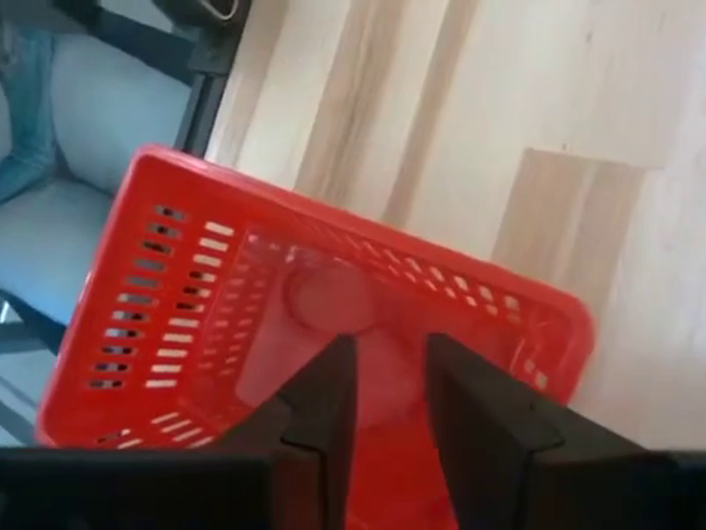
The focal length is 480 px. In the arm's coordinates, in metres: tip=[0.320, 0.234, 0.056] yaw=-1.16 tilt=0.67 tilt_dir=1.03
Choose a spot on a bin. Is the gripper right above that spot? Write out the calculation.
Bin: pixel (167, 296)
Where the gripper would land: (455, 351)
Gap right in the picture ~ -0.101 m
Gap up in the picture ~ 0.021 m
Picture right, in the arm's axes = (cos(yaw), sin(yaw)) = (cos(-1.16), sin(-1.16)) = (0.399, -0.917)
Picture up, in the arm's axes = (-sin(yaw), cos(yaw)) = (0.917, 0.399)
Move = gap right * picture right + gap up * picture up = -0.101 * (0.399, -0.917) + 0.021 * (0.917, 0.399) = (-0.021, 0.101) m
Target = tip + move = (0.320, 0.234) + (-0.021, 0.101) = (0.299, 0.335) m
Length of the move = sqrt((-0.021)**2 + 0.101**2) = 0.103 m
Lined up (within 0.02 m)? 0.103 >= 0.02, so no
